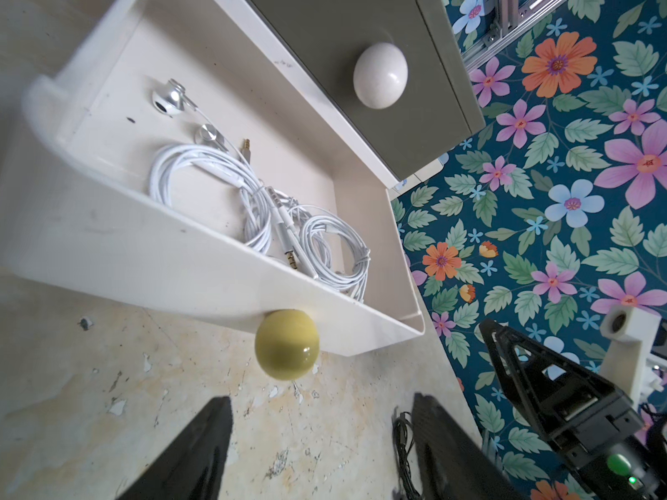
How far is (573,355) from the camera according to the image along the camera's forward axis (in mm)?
585

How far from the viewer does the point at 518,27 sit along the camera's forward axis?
621 millimetres

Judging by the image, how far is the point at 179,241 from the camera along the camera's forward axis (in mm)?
79

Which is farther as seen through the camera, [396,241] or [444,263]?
[444,263]

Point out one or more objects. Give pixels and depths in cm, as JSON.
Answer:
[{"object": "white earphones", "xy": [243, 203], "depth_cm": 15.7}, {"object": "yellow knob", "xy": [287, 343], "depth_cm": 11.2}]

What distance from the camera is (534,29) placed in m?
0.63

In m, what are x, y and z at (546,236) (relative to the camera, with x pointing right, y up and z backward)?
(0.457, 0.027, -0.611)

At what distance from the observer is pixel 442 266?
720mm

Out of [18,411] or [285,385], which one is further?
[285,385]

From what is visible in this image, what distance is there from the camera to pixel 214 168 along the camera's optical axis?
0.15 metres

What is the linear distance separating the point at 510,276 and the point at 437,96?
59.4 cm

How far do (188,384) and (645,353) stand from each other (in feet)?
1.16

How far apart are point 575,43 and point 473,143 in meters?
0.24

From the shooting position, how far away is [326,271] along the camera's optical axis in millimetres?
175

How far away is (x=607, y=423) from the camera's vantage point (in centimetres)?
21.1

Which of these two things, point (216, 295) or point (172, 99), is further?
point (172, 99)

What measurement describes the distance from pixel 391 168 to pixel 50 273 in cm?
20.0

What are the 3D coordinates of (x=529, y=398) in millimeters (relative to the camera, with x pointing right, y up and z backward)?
(162, -115, -233)
